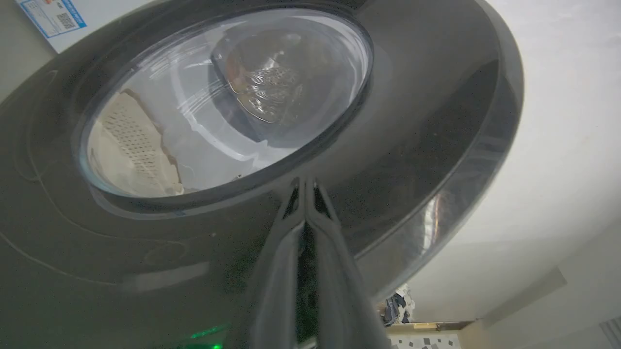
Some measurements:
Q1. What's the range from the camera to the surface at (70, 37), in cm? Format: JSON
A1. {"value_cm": 47.0}

